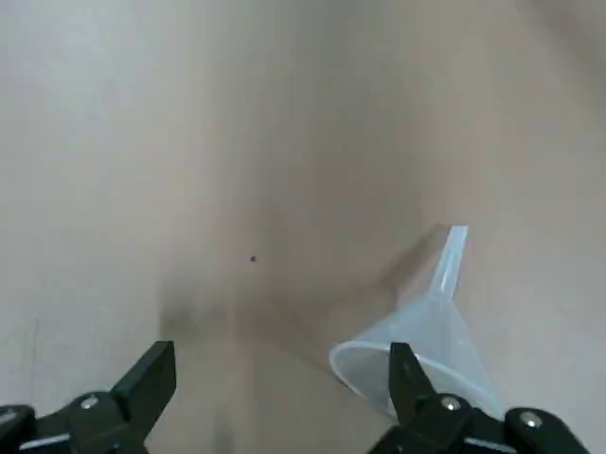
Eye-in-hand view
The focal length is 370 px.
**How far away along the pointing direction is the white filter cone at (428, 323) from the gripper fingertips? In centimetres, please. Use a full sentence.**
The forward distance from the fingertips along the gripper's pointing direction to the white filter cone at (428, 323) is 7.5 cm.

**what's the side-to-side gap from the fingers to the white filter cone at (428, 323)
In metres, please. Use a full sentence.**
The lateral shift required before the jaws line up with the white filter cone at (428, 323) is 0.085 m to the right.

